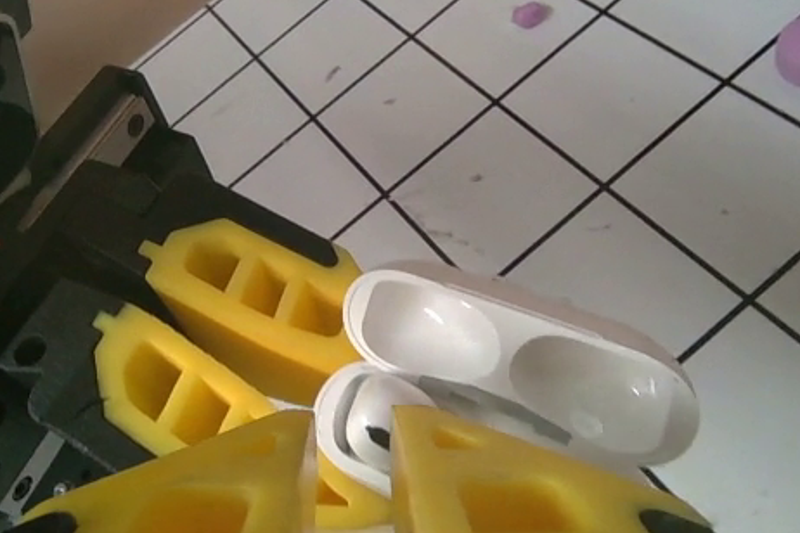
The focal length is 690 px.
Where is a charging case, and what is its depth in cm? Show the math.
Pixel: (565, 378)
Opposite edges: (324, 385), (667, 353)
Span in pixels = √((667 - 324)² + (385 - 353)²) = 344 px
True span ≈ 5.8 cm
Distance = focal length × true span / span in pixels = 690 × 5.8 / 344 = 11.6 cm
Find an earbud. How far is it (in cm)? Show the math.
Pixel: (380, 391)
Opposite edges: (354, 456), (405, 382)
Span in pixels = √((405 - 354)² + (456 - 382)²) = 90 px
True span ≈ 1.5 cm
Distance = focal length × true span / span in pixels = 690 × 1.5 / 90 = 11.5 cm
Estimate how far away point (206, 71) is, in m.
0.609
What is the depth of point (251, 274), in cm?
13.8
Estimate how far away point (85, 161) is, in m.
0.147
